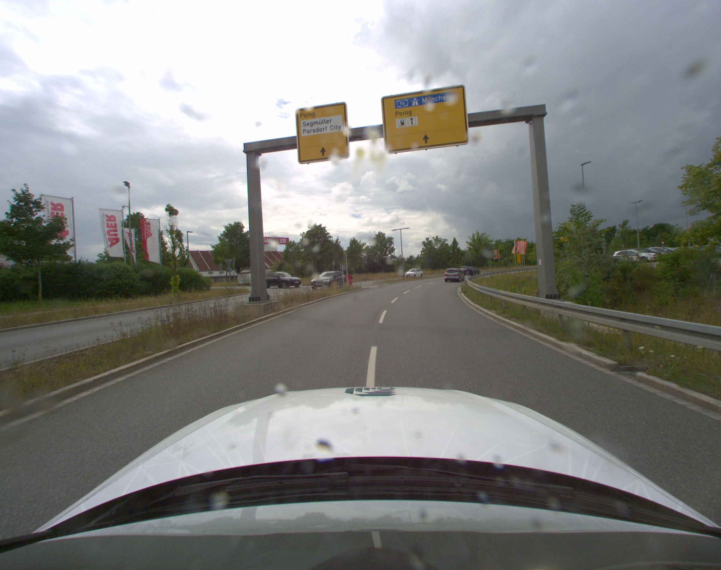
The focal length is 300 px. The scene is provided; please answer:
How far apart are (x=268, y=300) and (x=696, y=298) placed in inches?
619

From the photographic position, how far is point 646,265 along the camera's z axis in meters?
13.3

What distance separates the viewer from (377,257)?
67.5 metres

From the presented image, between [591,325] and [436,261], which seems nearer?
[591,325]

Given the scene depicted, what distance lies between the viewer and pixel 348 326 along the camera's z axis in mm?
8755

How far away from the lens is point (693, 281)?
11196mm

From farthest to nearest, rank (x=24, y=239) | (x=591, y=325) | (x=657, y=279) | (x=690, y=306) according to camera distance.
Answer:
(x=24, y=239) > (x=657, y=279) > (x=690, y=306) > (x=591, y=325)

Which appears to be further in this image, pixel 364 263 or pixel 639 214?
pixel 364 263

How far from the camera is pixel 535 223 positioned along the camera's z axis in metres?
10.6

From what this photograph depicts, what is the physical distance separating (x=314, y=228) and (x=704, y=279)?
5883 centimetres

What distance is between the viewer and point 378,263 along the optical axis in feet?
224

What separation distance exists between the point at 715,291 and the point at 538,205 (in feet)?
20.6

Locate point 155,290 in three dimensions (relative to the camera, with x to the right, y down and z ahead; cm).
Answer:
(-1620, 40, 2455)

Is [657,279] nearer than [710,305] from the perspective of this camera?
No

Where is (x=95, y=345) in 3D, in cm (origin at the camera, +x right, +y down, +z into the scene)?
(-581, 129, 687)

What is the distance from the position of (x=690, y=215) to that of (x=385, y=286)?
69.2 feet

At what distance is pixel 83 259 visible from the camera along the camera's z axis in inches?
808

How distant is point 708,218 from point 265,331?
13.9 m

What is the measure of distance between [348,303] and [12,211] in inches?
755

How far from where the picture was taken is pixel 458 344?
6.42 m

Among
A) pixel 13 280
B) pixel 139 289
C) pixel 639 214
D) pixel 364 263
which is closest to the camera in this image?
pixel 13 280

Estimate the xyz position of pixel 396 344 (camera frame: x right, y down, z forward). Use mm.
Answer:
(767, 1241, 6576)

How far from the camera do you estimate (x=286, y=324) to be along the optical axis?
29.7ft
